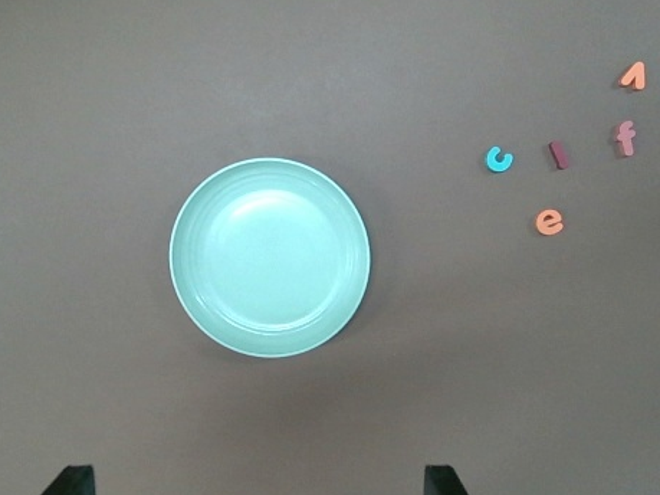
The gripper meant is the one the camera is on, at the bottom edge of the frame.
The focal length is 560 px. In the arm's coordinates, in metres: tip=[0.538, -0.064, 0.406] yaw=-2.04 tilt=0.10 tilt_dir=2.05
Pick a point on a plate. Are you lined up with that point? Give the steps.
Plate: at (271, 261)
Spot straight below the gripper: (308, 261)
Error right in the image ≈ -0.038 m
Error up in the image ≈ 0.002 m
Image right, in the arm's axes = (cos(yaw), sin(yaw)) = (cos(-2.04), sin(-2.04)) = (-0.452, -0.892)
Image up, in the arm's axes = (-sin(yaw), cos(yaw)) = (0.892, -0.452)
Move = error right * image right + error up * image up = -0.038 * (-0.452, -0.892) + 0.002 * (0.892, -0.452) = (0.019, 0.033) m
New position = tip + move = (0.538, -0.064) + (0.019, 0.033) = (0.557, -0.031) m
Length of the move = sqrt(0.019^2 + 0.033^2) = 0.038 m
Lined up (within 0.02 m)? 0.038 >= 0.02, so no
